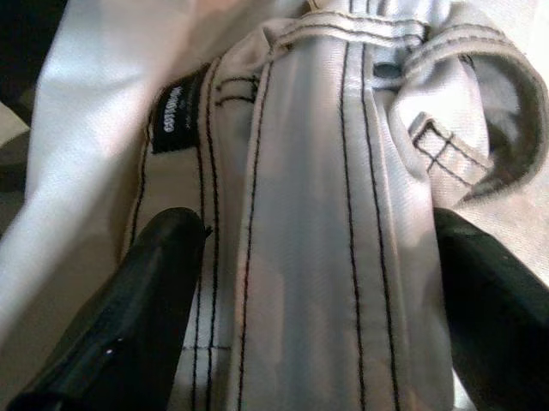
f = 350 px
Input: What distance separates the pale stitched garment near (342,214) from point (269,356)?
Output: roughly 3.2 centimeters
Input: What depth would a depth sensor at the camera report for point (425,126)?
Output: roughly 8.7 centimeters
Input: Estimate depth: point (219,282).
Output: roughly 9.2 centimeters
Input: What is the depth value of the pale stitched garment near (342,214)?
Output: roughly 7.5 centimeters
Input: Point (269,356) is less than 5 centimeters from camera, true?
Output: no
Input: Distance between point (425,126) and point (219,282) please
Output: roughly 6.6 centimeters
